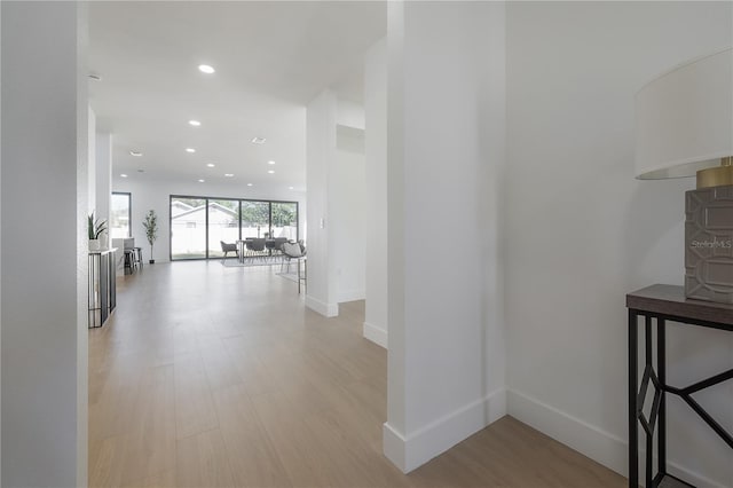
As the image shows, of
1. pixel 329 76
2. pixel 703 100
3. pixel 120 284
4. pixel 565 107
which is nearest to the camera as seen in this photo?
pixel 703 100

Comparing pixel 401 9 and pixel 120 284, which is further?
pixel 120 284

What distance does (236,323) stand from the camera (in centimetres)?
335

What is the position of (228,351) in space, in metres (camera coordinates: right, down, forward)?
(-1.16, 0.90, 2.57)

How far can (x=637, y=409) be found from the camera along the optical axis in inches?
38.9

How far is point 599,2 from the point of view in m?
1.32

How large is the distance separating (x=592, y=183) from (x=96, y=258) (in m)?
4.24

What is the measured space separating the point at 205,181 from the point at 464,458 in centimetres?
1113

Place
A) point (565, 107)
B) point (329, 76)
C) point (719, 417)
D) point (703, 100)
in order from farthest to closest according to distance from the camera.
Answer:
point (329, 76), point (565, 107), point (719, 417), point (703, 100)

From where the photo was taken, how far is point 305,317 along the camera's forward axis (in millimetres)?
3580

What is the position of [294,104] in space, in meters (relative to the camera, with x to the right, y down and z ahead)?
(-0.96, -1.86, 4.08)

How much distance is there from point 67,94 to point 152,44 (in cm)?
277

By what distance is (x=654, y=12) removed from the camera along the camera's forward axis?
1163mm

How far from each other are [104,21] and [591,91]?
3.46m

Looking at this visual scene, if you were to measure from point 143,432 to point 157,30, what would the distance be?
9.81 ft

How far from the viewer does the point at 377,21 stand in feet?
8.18

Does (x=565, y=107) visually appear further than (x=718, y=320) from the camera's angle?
Yes

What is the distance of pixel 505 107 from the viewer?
170 centimetres

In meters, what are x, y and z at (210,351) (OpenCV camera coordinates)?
(-1.32, 0.90, 2.57)

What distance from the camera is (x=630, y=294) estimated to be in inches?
39.5

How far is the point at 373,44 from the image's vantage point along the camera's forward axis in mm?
2797

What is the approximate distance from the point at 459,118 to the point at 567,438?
159 cm

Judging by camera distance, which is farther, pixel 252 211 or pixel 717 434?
pixel 252 211
